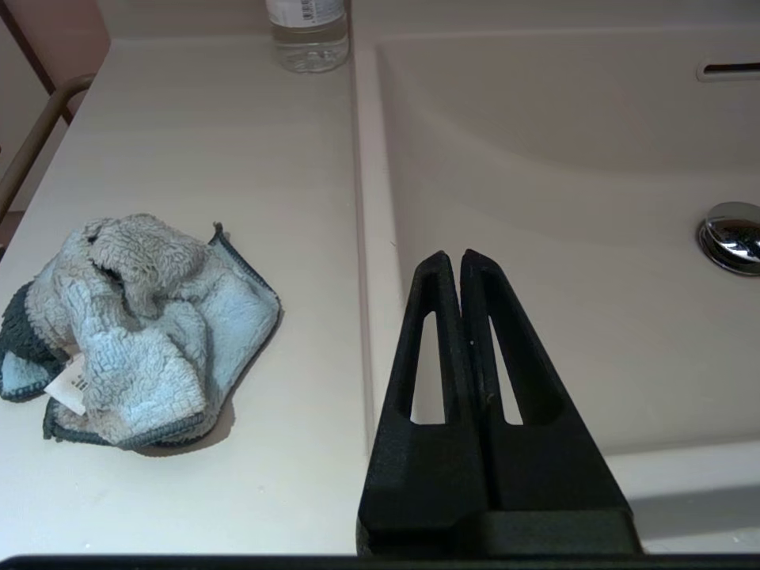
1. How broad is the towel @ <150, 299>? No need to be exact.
Something like 6 inches.
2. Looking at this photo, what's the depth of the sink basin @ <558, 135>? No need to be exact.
Its depth is about 17 inches.
